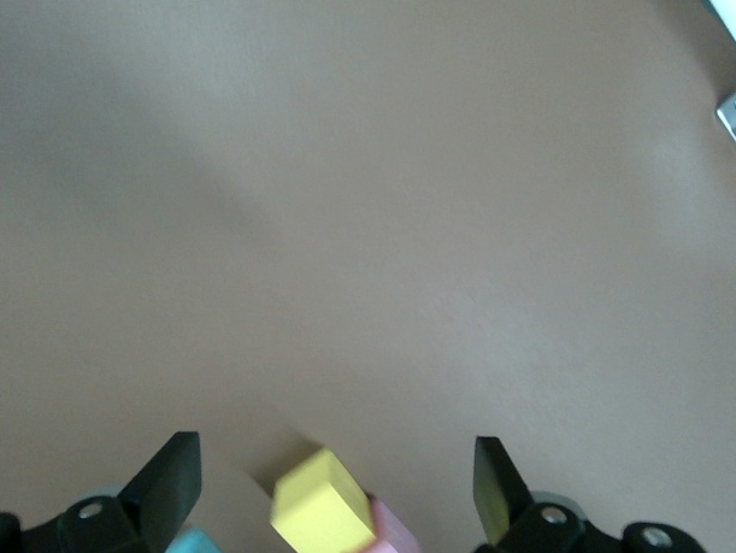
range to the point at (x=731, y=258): 0.45 m
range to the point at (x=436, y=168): 0.41 m
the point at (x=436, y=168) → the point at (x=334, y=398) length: 0.23 m
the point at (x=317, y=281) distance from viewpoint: 0.41 m
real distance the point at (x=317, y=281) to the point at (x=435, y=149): 0.15 m
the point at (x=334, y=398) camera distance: 0.43 m
